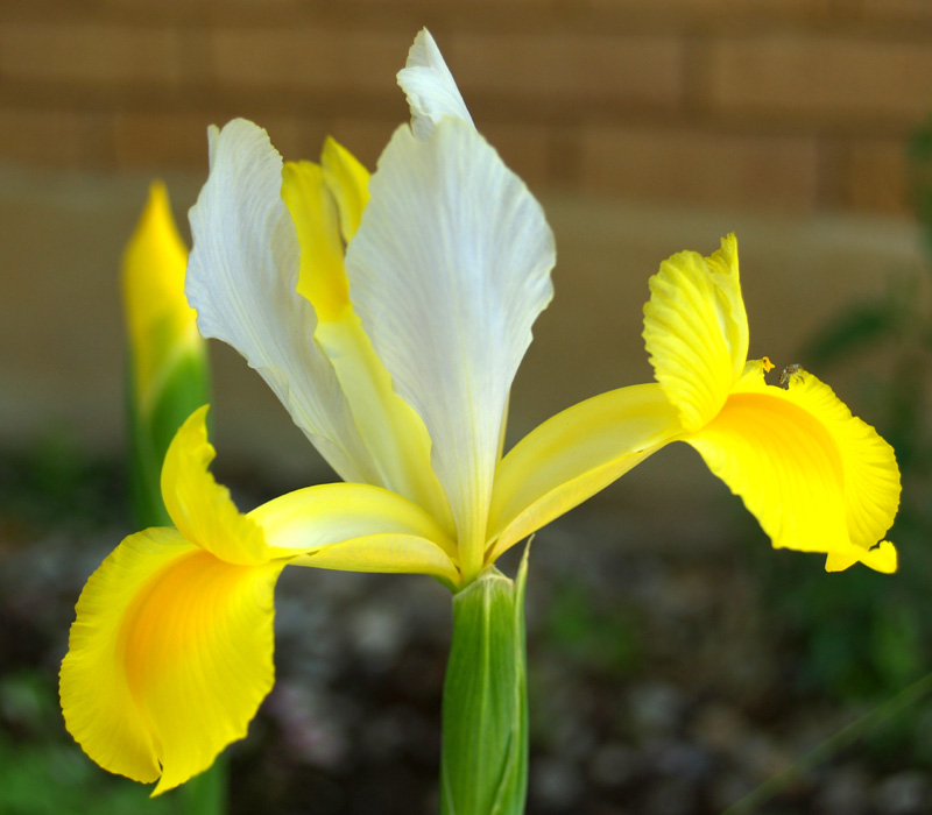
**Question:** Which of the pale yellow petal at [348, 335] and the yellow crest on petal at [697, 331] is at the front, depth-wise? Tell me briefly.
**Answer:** The yellow crest on petal sits closer.

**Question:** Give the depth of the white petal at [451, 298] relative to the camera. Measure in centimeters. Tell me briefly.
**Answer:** Approximately 19.1 centimetres.

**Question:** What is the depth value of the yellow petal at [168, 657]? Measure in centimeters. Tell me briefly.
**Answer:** It's 18.7 centimetres away.

